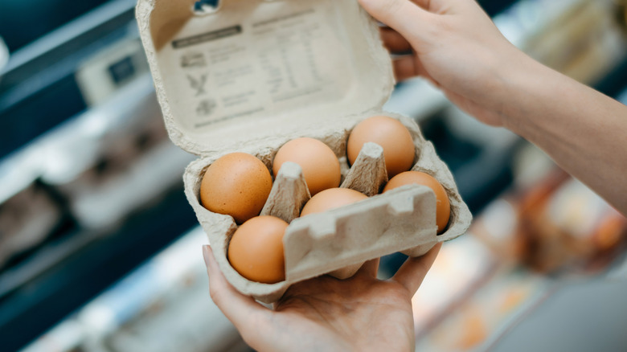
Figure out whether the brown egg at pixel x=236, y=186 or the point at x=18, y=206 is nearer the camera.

the brown egg at pixel x=236, y=186

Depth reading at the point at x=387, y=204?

10.6 in

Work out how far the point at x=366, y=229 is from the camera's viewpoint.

10.9 in

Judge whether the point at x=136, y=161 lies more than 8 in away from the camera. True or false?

true

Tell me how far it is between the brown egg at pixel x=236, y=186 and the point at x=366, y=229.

3.2 in

